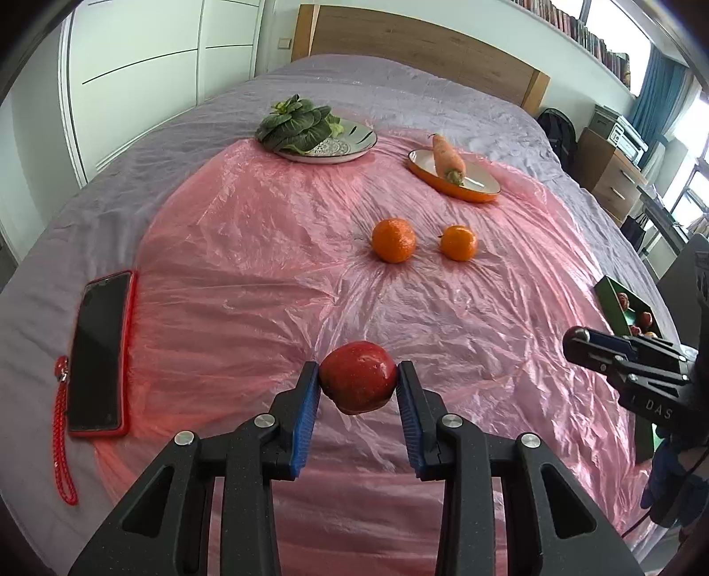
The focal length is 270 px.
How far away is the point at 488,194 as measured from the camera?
36.5 centimetres

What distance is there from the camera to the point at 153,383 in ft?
0.491

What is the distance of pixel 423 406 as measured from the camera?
0.278 feet

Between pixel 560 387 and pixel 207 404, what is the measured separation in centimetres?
29.1

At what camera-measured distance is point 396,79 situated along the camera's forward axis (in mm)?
924

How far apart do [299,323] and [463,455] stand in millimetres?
154

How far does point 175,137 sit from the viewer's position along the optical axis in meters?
0.361

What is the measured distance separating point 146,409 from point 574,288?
466 mm

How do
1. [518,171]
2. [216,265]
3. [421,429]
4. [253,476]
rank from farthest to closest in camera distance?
[518,171]
[216,265]
[421,429]
[253,476]

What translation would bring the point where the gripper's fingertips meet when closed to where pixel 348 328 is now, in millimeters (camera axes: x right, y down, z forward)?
(-5, -14, 72)

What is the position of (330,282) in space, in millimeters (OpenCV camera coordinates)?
(-21, -14, 223)

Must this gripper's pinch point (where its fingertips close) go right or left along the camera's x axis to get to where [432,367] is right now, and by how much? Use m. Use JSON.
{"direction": "right", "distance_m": 0.058}

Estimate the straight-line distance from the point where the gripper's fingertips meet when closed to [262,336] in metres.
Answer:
0.085

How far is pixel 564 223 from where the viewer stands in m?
0.397

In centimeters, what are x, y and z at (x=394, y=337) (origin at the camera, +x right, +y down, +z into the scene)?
(2.9, 2.9, 20.5)

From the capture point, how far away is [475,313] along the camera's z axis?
233mm

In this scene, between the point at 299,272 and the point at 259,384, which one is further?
the point at 299,272

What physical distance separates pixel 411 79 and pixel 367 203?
113.5 centimetres

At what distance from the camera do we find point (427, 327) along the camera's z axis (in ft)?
0.711

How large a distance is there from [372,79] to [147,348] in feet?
4.151

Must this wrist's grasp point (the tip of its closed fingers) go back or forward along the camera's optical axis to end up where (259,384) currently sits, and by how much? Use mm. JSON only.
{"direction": "forward", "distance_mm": 34}

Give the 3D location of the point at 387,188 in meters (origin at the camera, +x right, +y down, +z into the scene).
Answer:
(0.041, -0.144, 0.331)

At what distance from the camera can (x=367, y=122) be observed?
48.3 centimetres

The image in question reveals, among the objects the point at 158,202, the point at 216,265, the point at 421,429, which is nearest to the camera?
the point at 421,429

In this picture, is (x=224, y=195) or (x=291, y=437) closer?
(x=291, y=437)

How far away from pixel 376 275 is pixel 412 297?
3.7 centimetres

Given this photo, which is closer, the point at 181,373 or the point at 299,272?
the point at 181,373
